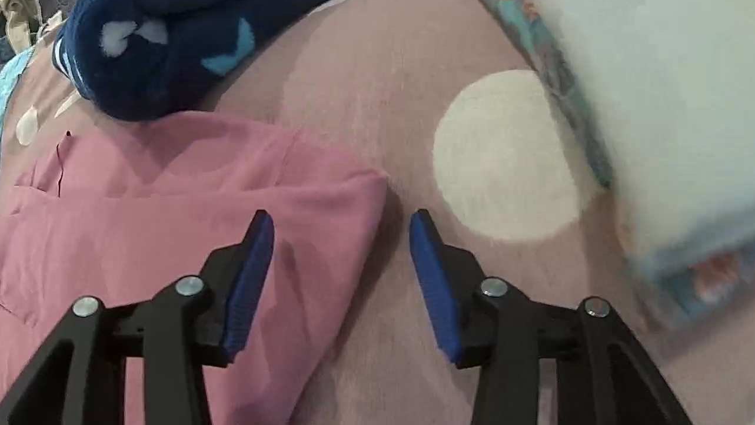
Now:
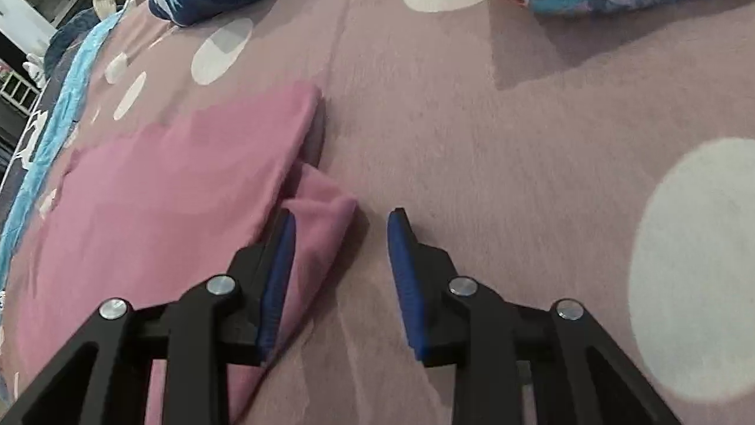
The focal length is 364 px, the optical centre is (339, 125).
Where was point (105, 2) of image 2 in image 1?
[19, 29]
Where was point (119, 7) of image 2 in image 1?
[32, 37]
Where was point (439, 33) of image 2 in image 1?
hidden
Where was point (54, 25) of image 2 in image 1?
out of view
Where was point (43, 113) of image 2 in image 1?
out of view
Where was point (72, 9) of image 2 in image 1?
out of view
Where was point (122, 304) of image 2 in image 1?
on the gripper
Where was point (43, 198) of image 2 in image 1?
out of view
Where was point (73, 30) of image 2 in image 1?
out of view
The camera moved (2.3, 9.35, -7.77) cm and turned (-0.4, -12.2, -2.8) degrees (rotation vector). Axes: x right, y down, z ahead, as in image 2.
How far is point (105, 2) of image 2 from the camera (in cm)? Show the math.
Same point in image 1: (19, 29)
Lens distortion: too large to triangulate
Depth ≈ 116.0 cm
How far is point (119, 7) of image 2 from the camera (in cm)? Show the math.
Same point in image 1: (32, 37)
Lens distortion: too large to triangulate
Depth ≈ 117.1 cm
